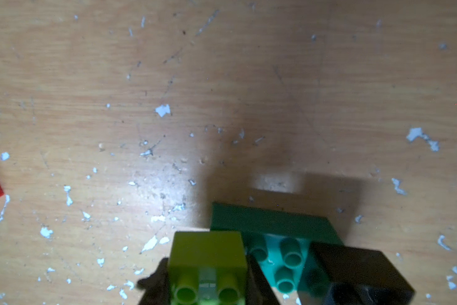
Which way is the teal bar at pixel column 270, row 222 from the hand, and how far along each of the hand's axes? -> 34mm right, then 11mm up, then 15mm forward.
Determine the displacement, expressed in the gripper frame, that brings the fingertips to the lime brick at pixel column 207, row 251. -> 2mm right, then 16mm up, then 5mm back.
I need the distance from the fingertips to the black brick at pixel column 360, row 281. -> About 61mm.
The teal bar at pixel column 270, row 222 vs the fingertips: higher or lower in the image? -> Higher.
